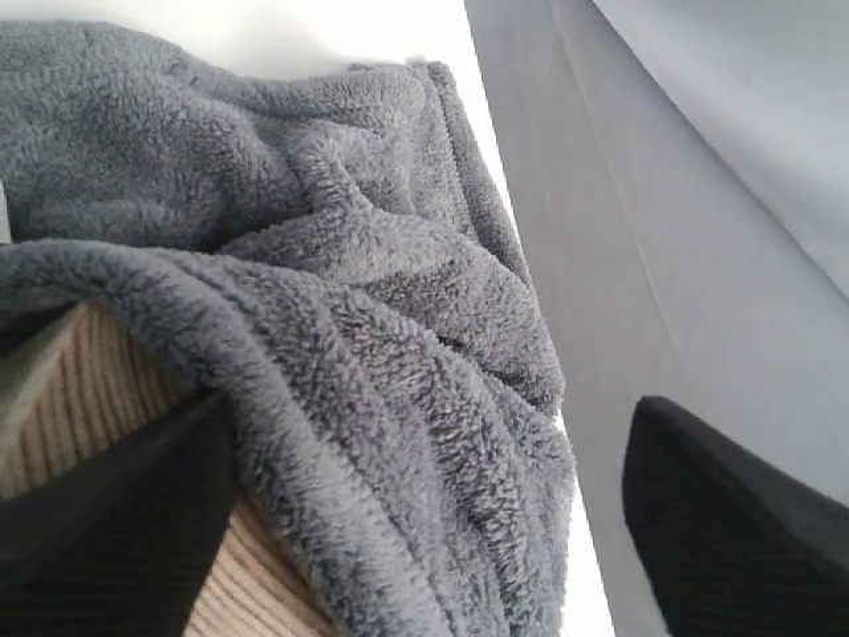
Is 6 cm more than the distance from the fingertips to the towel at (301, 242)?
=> no
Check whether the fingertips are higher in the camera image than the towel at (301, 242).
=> no
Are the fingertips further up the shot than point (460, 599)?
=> yes
